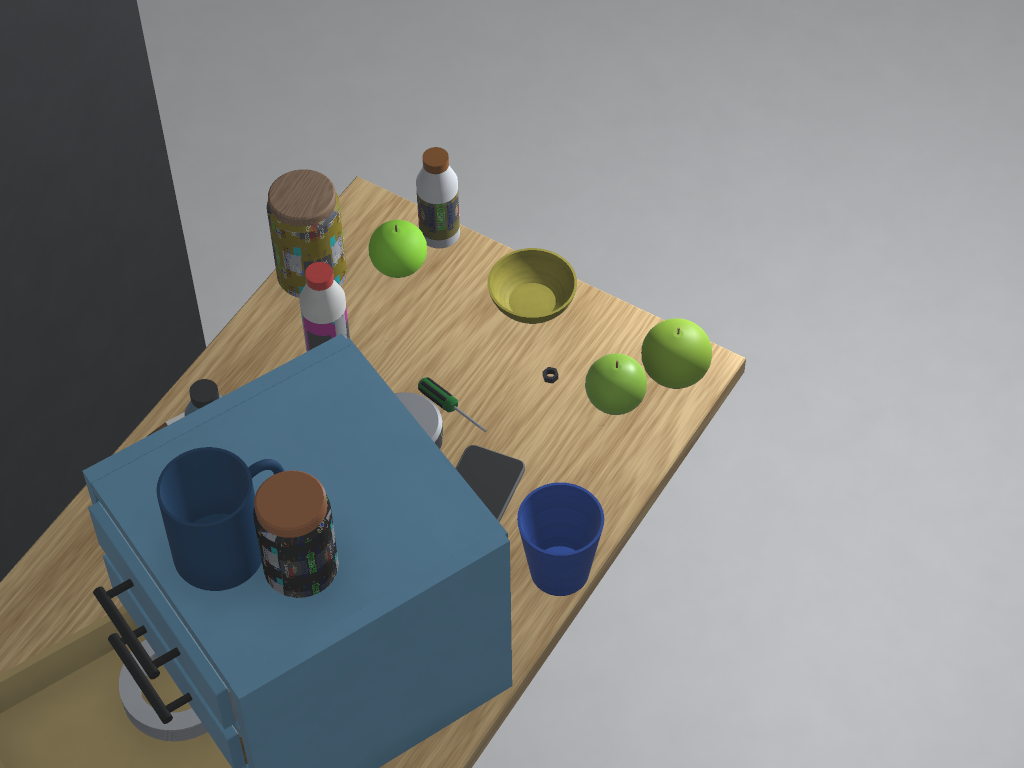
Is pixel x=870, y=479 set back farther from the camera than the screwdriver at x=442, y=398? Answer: yes
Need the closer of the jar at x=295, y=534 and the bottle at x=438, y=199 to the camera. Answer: the jar
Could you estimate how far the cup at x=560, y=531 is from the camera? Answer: ~2.29 m
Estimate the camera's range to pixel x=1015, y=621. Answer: ~3.17 m
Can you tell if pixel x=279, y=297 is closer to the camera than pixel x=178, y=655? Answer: no
